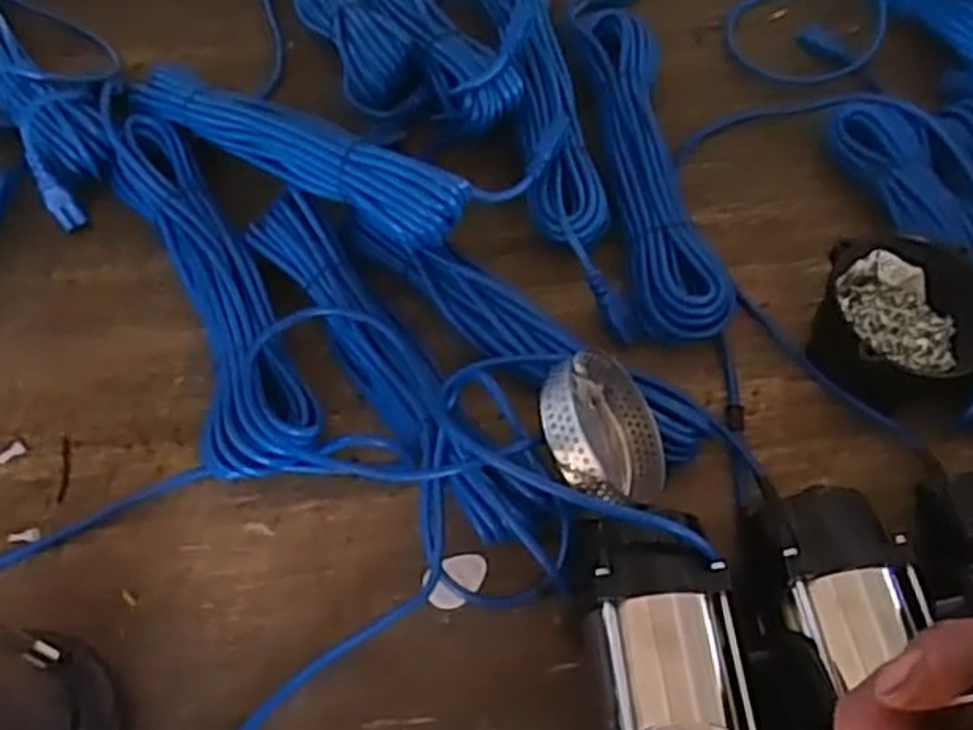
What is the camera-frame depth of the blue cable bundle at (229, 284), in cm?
71.1
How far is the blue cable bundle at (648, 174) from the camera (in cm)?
78.0
